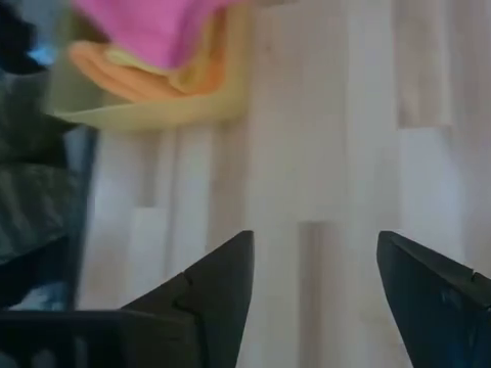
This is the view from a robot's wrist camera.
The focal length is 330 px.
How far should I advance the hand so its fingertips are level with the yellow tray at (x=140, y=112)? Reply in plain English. Along where the gripper points, the separation between its tips and the yellow tray at (x=140, y=112) is 8.5 in.
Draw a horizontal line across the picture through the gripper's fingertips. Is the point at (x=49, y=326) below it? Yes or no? Yes.
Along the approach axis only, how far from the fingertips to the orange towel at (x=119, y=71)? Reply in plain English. Looking down the gripper's axis, the fingertips are behind the orange towel at (x=119, y=71) by 9.5 in.
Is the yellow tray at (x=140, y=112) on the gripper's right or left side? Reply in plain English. To grasp the yellow tray at (x=140, y=112), the jaws have to slide left.
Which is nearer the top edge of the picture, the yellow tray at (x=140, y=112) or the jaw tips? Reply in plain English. The yellow tray at (x=140, y=112) is nearer the top of the picture than the jaw tips.
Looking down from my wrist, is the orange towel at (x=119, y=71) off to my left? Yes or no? yes
